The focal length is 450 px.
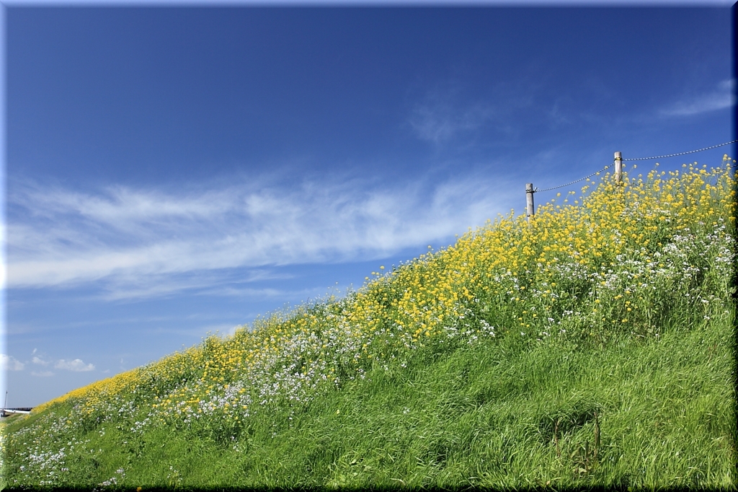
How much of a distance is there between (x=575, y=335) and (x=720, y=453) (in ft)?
6.92

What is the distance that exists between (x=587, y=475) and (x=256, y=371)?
18.2 ft

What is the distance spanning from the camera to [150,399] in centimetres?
967

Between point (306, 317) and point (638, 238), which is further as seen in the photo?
point (306, 317)

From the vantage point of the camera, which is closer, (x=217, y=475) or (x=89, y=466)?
(x=217, y=475)

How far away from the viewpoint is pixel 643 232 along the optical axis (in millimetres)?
8125

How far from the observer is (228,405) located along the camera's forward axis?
6625mm

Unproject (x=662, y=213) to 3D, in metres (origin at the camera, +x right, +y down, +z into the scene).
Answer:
(5.58, -0.61, 8.59)

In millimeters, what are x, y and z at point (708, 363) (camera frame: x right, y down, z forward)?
(3790, 1317, 5055)

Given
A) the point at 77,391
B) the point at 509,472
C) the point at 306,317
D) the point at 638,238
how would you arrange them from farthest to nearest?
the point at 77,391
the point at 306,317
the point at 638,238
the point at 509,472

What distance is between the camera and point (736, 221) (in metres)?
7.91

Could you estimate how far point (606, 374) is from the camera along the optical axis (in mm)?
5191

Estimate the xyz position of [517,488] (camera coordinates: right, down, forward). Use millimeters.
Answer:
(1341, 2195, 4094)

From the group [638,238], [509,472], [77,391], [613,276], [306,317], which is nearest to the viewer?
[509,472]

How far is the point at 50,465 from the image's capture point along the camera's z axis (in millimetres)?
6988

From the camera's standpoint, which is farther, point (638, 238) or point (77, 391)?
point (77, 391)

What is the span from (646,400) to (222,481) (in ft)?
15.5

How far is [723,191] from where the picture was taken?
9.08m

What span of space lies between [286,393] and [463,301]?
3.16 meters

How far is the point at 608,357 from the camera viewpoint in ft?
18.0

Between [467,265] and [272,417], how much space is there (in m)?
4.57

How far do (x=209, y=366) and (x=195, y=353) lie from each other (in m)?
2.29

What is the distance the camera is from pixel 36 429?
9320 millimetres
